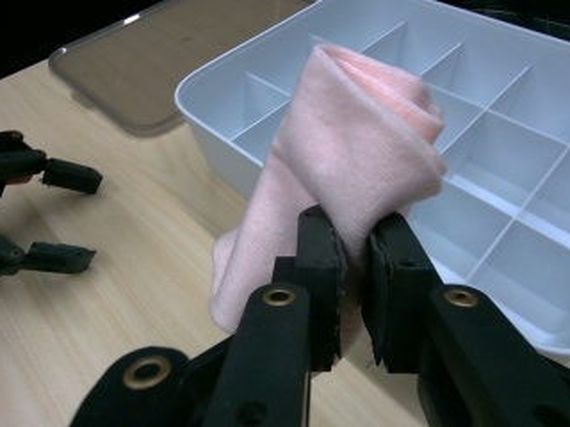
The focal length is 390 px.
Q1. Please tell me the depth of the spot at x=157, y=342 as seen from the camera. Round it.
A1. 26 cm

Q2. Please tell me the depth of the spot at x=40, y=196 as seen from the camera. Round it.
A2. 35 cm

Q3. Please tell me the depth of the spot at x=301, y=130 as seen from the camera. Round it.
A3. 9 cm

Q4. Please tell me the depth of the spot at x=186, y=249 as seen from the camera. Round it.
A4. 30 cm

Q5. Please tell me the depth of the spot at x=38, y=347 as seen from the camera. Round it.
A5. 27 cm

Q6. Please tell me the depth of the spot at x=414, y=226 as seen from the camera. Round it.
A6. 28 cm

